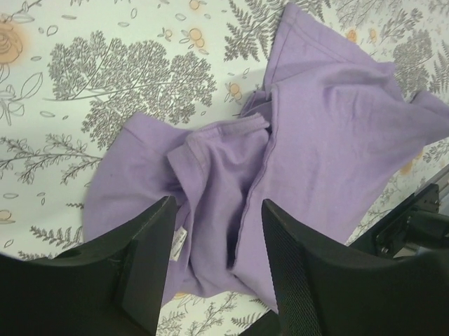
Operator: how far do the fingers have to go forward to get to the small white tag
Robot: 2.0 cm ahead.
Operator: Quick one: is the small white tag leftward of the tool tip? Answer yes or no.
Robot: Yes
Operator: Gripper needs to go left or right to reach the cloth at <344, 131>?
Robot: The cloth at <344, 131>? right.
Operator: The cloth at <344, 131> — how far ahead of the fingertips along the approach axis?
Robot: It's 18.3 cm.
